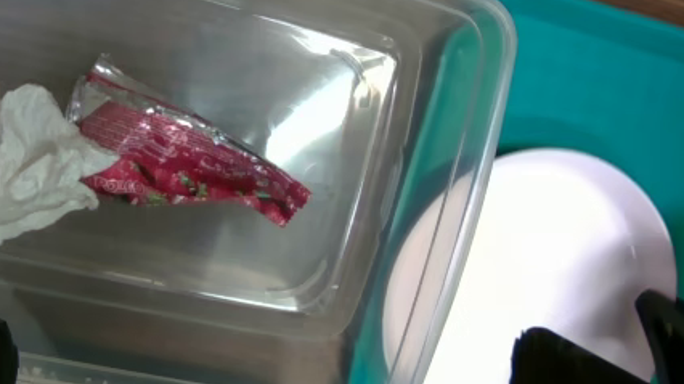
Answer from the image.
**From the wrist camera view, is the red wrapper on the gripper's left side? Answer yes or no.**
Yes

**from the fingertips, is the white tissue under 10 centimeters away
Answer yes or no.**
No

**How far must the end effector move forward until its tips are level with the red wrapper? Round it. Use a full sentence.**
The fingertips would draw even with the red wrapper after a forward move of 16 centimeters.

